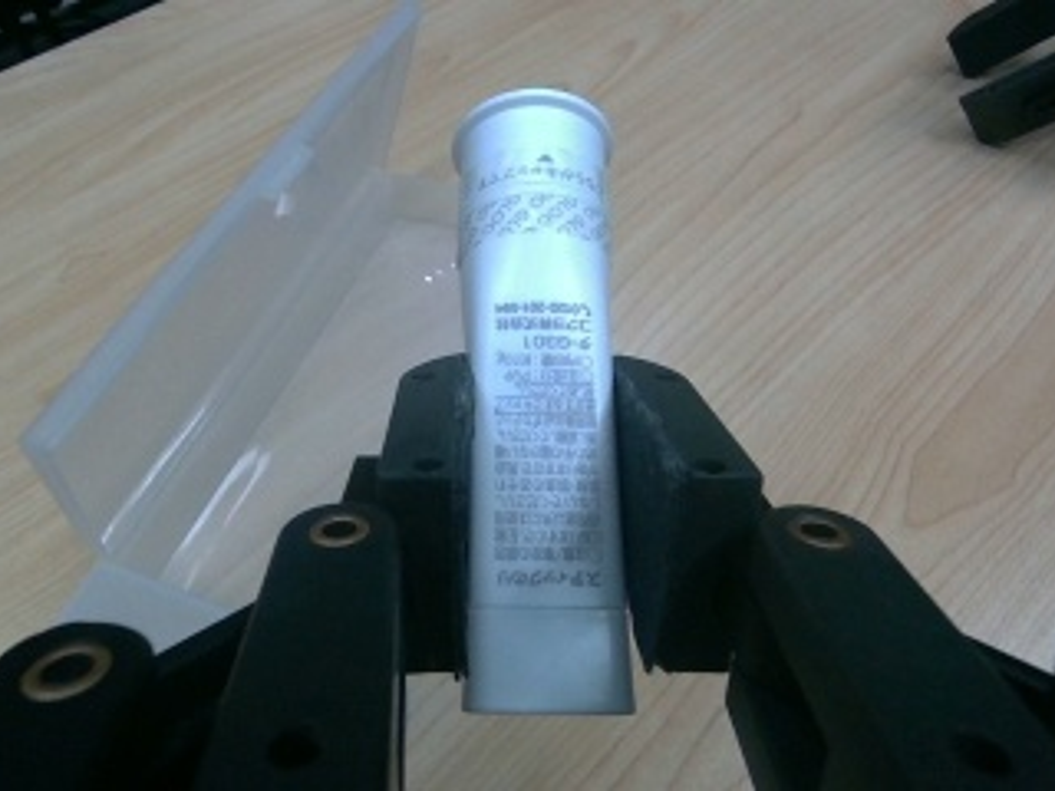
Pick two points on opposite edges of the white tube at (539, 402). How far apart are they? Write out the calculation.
Real span ≈ 1.9 cm
Edges: (477, 403), (612, 401)
Span in pixels = √((612 − 477)² + (403 − 401)²) = 135 px
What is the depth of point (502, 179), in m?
0.12
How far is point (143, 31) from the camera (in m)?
0.41
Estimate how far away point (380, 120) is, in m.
0.24
